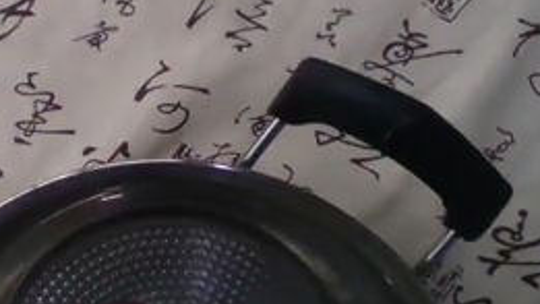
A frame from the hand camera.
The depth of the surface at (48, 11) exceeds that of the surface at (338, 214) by 0.066 meters.
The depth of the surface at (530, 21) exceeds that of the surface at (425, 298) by 0.072 meters.
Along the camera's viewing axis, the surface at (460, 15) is 0.493 meters out.
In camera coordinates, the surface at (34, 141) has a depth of 0.485 meters.
